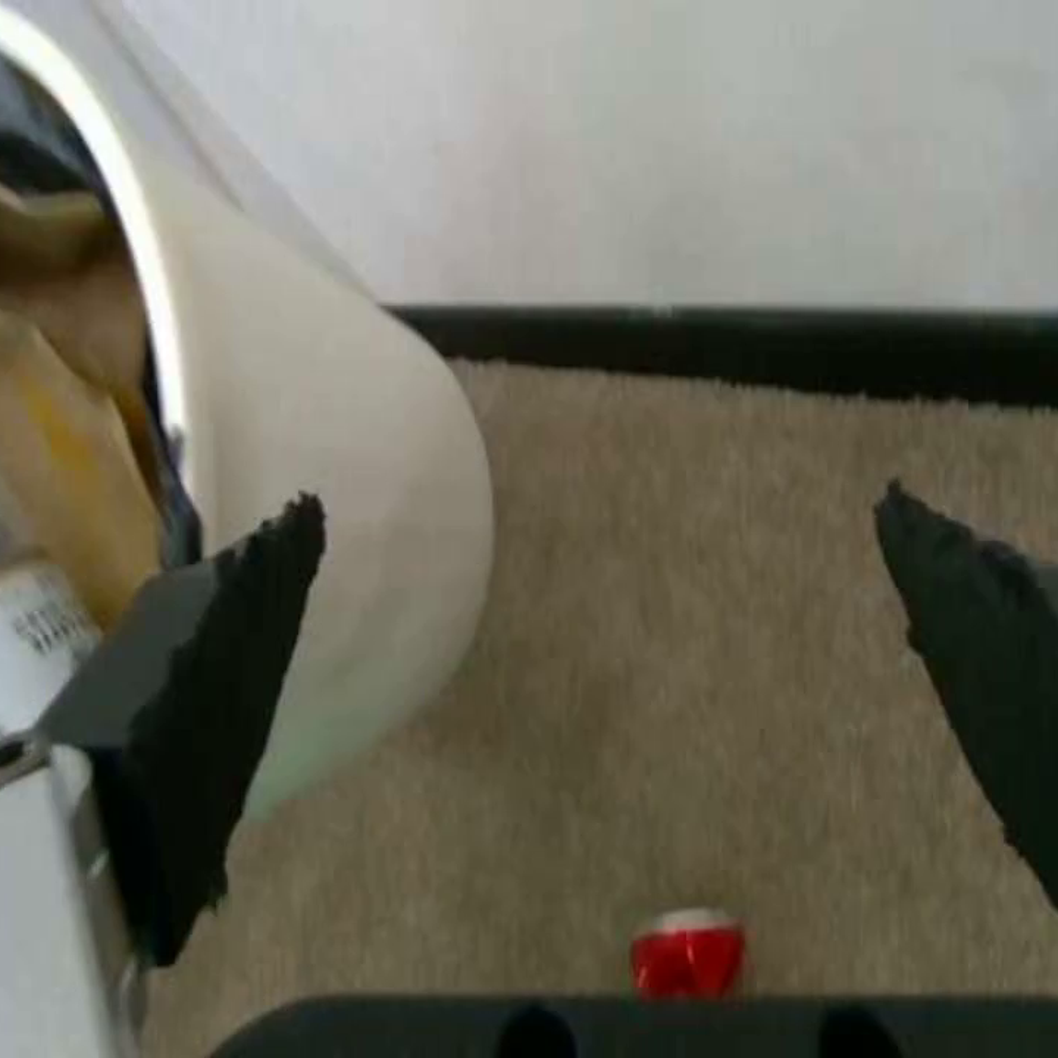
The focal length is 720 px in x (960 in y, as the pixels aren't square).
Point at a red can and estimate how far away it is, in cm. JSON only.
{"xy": [689, 952], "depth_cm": 33.6}
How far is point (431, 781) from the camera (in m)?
0.505
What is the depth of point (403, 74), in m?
0.494
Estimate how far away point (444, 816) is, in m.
0.489
